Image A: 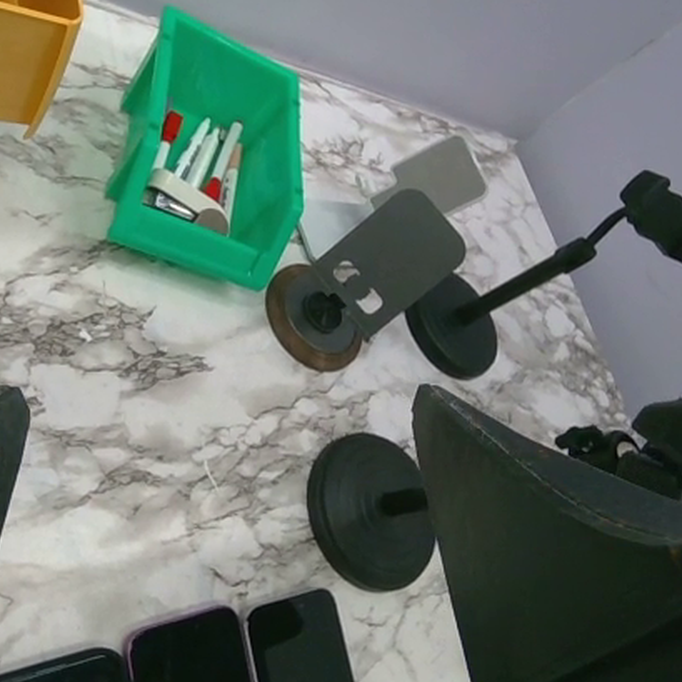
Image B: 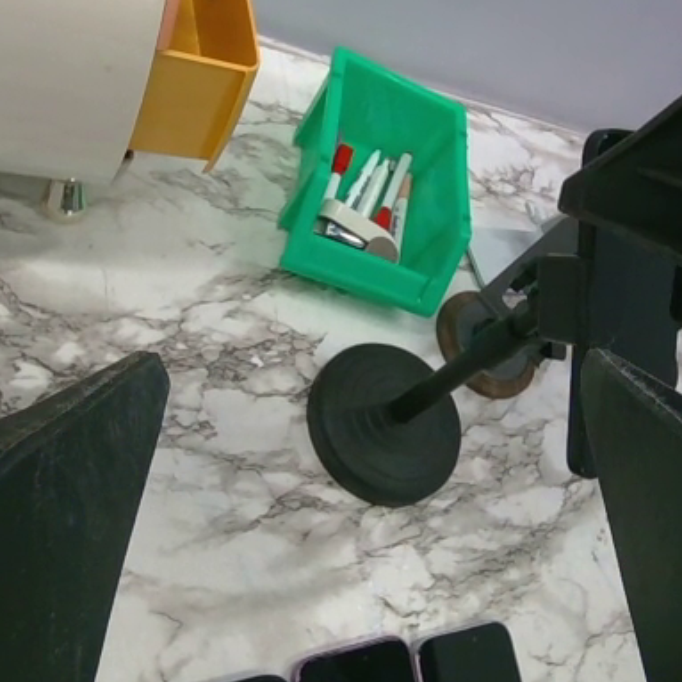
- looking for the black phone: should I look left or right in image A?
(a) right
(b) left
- (b)
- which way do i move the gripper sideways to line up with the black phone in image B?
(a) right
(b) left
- (a)
